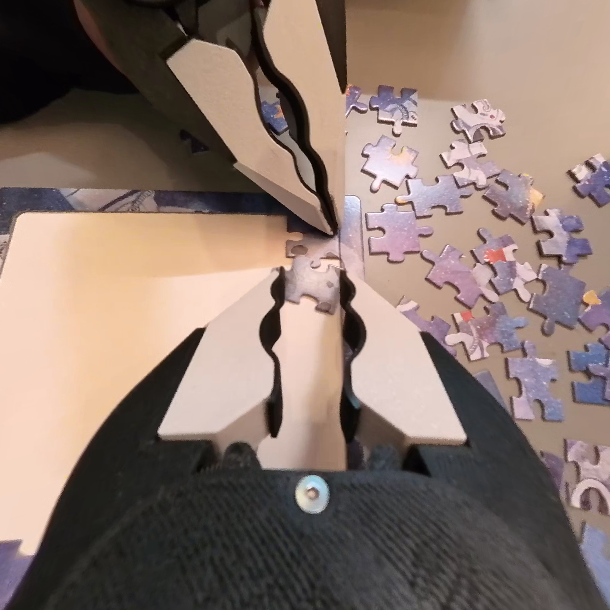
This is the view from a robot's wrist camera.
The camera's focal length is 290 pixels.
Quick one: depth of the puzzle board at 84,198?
The depth is 173 mm.
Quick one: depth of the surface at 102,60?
The depth is 169 mm.
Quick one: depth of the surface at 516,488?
The depth is 54 mm.
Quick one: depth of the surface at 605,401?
The depth is 150 mm.
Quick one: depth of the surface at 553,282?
The depth is 165 mm.
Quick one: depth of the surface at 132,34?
The depth is 100 mm.
